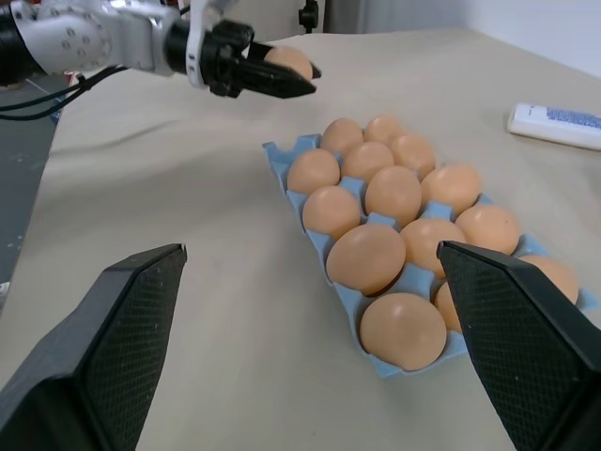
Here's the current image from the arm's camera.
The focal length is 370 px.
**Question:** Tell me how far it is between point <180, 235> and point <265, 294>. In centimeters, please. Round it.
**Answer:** 10 cm

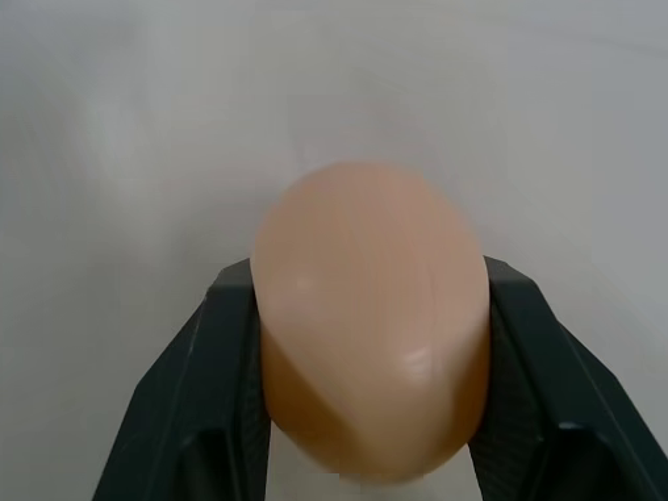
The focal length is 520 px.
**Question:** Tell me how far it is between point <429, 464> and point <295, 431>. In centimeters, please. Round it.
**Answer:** 2 cm

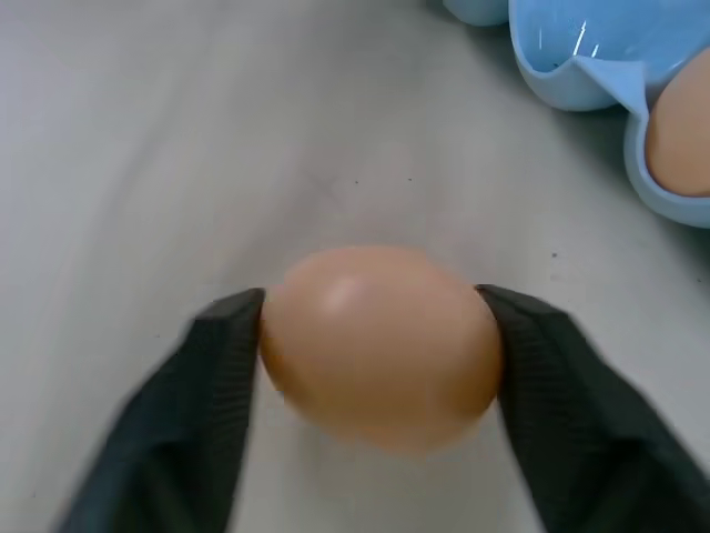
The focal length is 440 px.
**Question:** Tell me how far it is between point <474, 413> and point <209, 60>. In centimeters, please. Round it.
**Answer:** 17 cm

